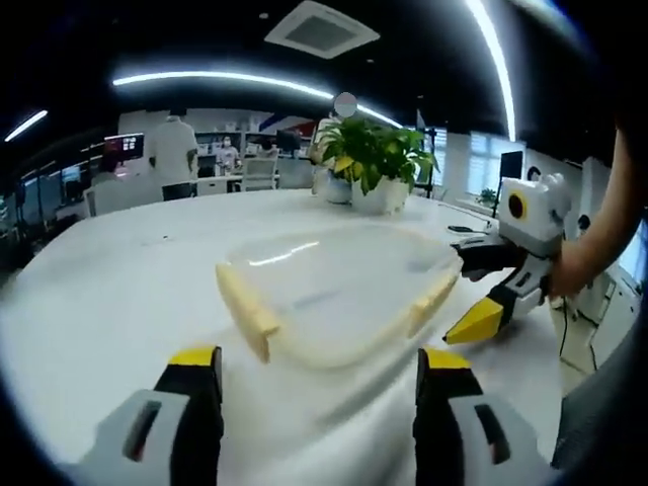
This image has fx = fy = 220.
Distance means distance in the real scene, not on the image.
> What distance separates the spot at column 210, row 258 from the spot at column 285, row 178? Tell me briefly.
Just about 9.5 ft.
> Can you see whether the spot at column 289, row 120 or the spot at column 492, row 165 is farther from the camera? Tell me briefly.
The spot at column 289, row 120, it's more distant.
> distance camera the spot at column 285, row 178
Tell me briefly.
Estimated at 9.7 ft.
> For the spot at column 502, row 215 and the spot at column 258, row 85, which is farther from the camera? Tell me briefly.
My answer is the spot at column 258, row 85.
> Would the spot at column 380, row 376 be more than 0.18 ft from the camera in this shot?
Yes.
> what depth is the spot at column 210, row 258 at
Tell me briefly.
It's roughly 0.9 ft from the lens.
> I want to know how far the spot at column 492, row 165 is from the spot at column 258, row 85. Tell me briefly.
I'd say 19.0 ft.
